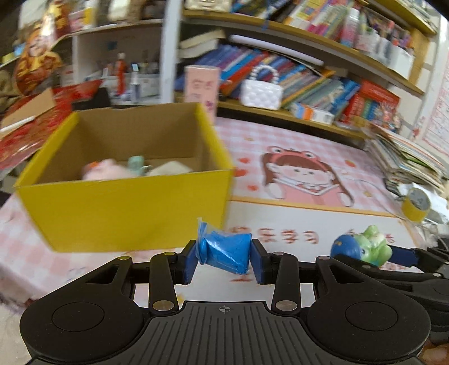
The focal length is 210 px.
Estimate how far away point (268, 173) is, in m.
0.415
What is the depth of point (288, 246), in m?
0.283
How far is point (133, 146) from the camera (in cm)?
36.0
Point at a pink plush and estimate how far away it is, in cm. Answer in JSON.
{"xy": [105, 170], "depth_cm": 20.7}
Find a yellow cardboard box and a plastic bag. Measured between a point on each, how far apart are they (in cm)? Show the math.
Yellow cardboard box: pixel (147, 212), depth ~ 20.0 cm
Plastic bag: pixel (219, 248), depth ~ 13.9 cm
Difference in the image plane ~ 7.6 cm
Depth difference = 20.0 - 13.9 = 6.1 cm
Total distance = sqrt(difference in the image plane**2 + depth difference**2) = sqrt(7.6**2 + 6.1**2) = 9.7 cm
